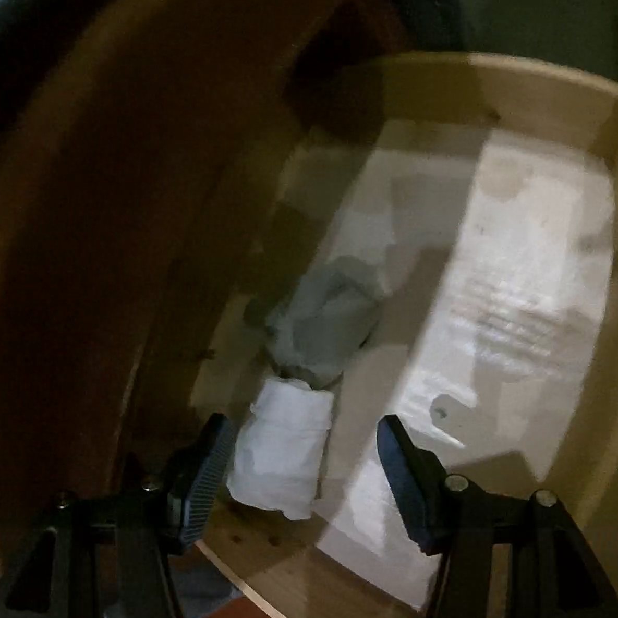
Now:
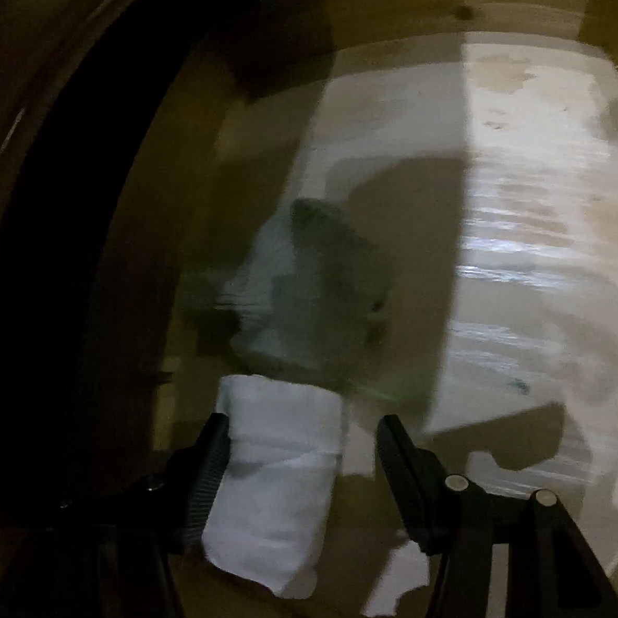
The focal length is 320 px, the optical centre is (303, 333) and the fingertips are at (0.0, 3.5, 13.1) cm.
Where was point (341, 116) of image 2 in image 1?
[373, 188]
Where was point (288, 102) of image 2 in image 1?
[340, 158]
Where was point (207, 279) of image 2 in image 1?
[255, 301]
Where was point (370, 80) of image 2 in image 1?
[402, 160]
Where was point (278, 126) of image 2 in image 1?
[328, 179]
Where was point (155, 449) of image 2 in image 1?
[191, 405]
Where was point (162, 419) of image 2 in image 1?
[200, 384]
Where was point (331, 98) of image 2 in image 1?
[371, 169]
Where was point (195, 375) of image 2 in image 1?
[233, 359]
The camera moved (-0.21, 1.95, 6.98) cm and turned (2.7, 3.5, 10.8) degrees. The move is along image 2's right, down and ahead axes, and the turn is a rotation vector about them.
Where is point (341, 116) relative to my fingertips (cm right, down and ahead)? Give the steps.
Same point in image 1: (373, 188)
Lens distortion: too large to triangulate
Depth ≈ 14.5 cm
Right of the camera ≈ 2.1 cm
Down from the camera ≈ -11.9 cm
From the fingertips = (right, down, depth) - fingertips = (2.1, -11.9, 14.5) - (0.0, 3.5, 13.1) = (2.1, -15.4, 1.4) cm
Would the fingertips close on that exact spot? no
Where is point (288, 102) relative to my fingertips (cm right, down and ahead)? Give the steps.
Same point in image 1: (340, 158)
Lens distortion: too large to triangulate
Depth ≈ 16.8 cm
Right of the camera ≈ -0.9 cm
Down from the camera ≈ -15.0 cm
From the fingertips = (right, down, depth) - fingertips = (-0.9, -15.0, 16.8) - (0.0, 3.5, 13.1) = (-0.9, -18.5, 3.7) cm
Would the fingertips close on that exact spot? no
